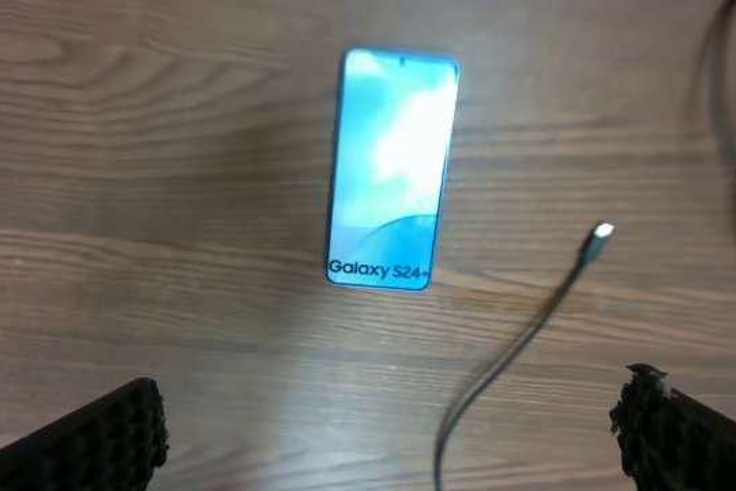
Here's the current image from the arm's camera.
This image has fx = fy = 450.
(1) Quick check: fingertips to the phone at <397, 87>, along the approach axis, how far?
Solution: 0.231 metres
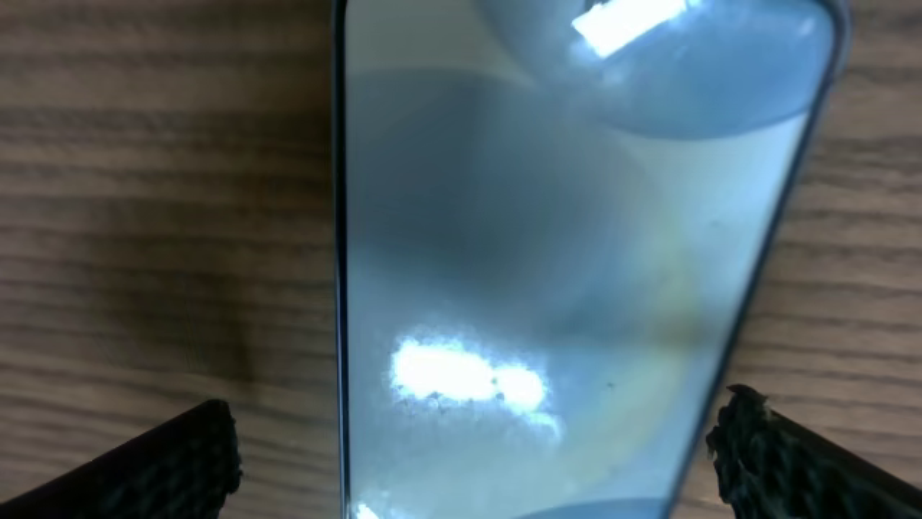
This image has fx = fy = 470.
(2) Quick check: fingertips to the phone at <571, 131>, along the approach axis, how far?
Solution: 0.012 metres
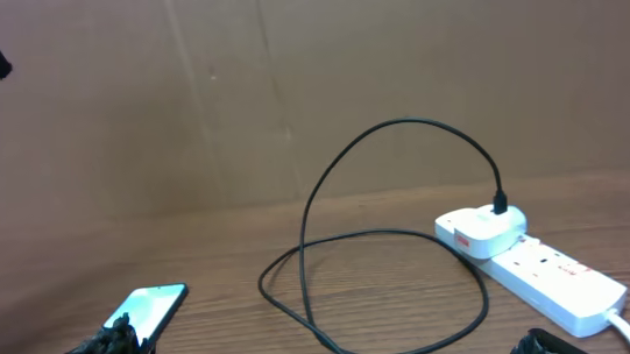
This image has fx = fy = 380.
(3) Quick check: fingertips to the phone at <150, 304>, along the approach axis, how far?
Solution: 0.276 metres
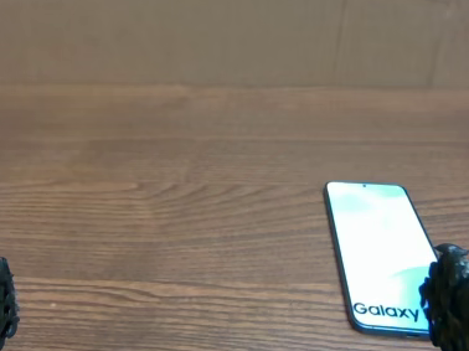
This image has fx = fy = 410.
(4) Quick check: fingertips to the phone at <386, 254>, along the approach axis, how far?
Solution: 0.169 metres
